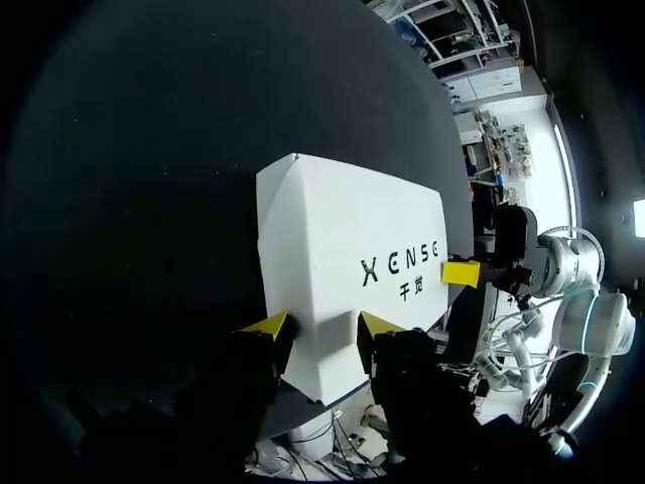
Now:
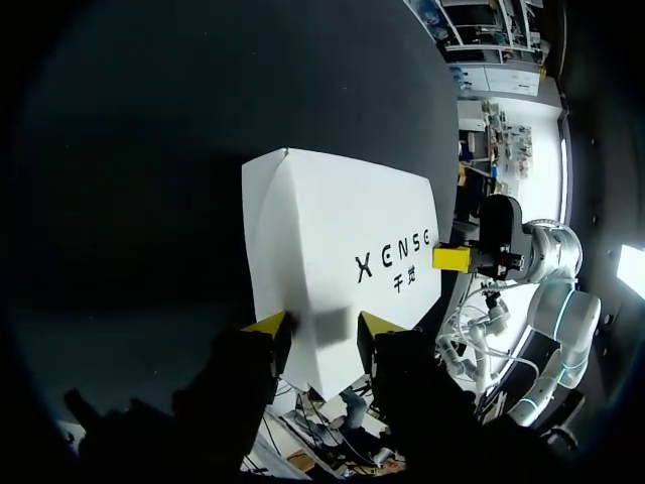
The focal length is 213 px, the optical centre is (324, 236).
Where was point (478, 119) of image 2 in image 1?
[473, 130]
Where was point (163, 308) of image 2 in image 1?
[159, 310]
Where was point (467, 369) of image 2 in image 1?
[509, 380]
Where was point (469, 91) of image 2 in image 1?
[459, 104]
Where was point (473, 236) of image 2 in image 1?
[491, 246]
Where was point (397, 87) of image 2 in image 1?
[395, 89]
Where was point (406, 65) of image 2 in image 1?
[398, 70]
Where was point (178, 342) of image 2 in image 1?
[179, 361]
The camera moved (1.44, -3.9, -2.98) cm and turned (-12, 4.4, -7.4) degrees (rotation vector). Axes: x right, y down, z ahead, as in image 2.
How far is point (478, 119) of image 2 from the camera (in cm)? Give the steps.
Match in image 1: (473, 130)
Lens distortion: too large to triangulate
Depth ≈ 249.5 cm
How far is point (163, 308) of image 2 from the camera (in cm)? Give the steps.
Match in image 1: (159, 310)
Lens distortion: too large to triangulate
Depth ≈ 11.0 cm
